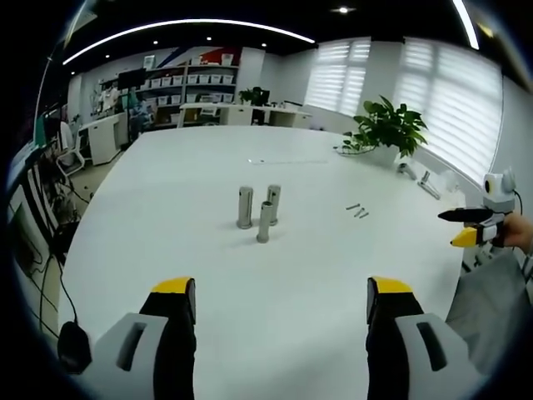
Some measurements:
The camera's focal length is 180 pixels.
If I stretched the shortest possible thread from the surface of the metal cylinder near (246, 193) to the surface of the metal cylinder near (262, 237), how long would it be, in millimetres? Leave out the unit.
25
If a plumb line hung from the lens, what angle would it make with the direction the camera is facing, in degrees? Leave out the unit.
57
